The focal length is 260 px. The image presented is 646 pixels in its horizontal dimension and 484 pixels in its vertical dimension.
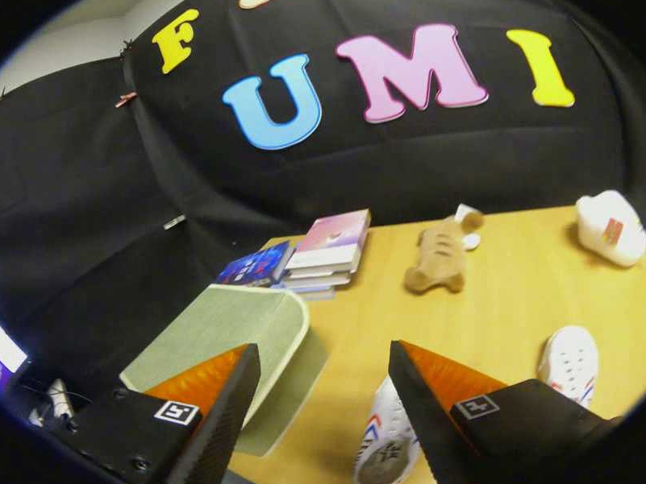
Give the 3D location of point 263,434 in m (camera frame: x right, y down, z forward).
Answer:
(-0.080, 0.294, 0.254)

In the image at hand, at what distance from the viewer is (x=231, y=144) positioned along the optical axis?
2.858 ft

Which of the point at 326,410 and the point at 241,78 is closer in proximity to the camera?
the point at 326,410

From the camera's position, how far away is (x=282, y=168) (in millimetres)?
866

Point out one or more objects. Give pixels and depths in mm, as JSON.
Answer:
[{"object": "storage box", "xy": [218, 320], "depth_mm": 441}]

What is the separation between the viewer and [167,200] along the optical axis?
42.29 inches

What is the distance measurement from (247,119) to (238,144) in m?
0.115

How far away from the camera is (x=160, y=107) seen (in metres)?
0.865

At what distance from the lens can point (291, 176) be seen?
87.2 centimetres

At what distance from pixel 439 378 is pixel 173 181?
126.4 centimetres

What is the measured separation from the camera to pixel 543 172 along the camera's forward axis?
1.857ft

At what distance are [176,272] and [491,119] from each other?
1.367 metres

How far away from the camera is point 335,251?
565 millimetres

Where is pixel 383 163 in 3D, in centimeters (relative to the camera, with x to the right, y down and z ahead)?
(18.0, -27.0, 74.2)

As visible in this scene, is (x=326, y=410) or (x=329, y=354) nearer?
(x=326, y=410)

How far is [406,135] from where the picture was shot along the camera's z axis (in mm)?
673

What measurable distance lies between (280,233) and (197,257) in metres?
0.462

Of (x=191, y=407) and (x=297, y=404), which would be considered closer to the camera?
(x=191, y=407)
